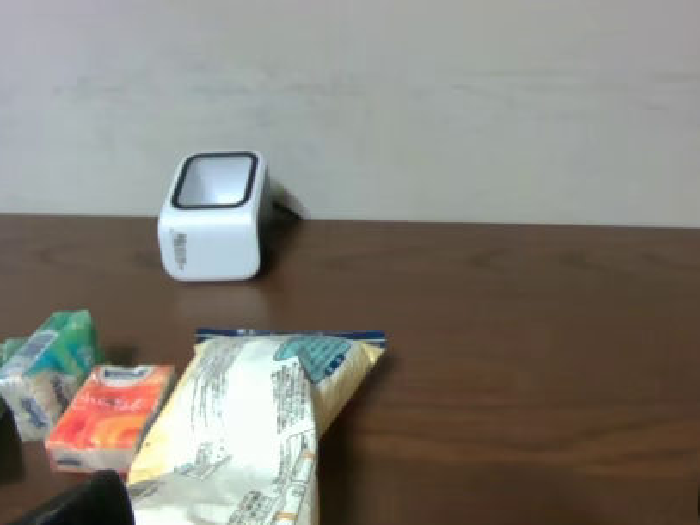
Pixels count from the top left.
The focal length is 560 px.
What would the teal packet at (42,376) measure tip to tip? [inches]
My estimate is 2.7 in.
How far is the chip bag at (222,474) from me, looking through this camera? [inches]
It's 10.4 in away.
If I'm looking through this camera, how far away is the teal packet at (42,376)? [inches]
I'd say 12.7 in.
